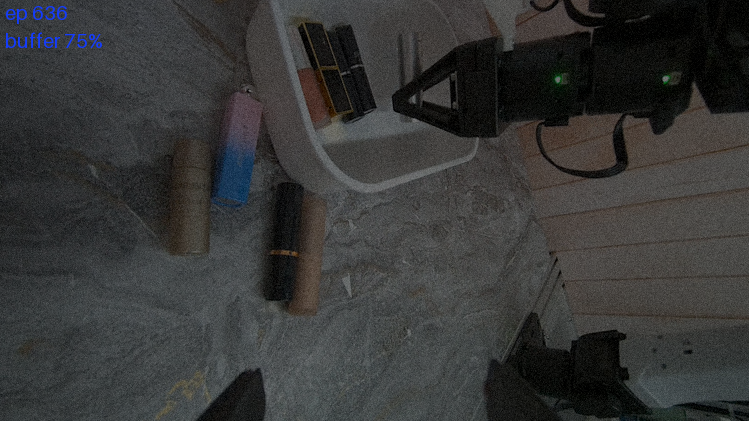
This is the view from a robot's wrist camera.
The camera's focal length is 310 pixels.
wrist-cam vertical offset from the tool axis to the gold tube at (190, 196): 1.3 cm up
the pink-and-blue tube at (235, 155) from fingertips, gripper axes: 8.8 cm to the left, 2.5 cm up, 12.6 cm forward
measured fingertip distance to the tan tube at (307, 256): 13.7 cm
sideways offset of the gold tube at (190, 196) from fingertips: 10.4 cm to the left
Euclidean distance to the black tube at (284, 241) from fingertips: 13.6 cm
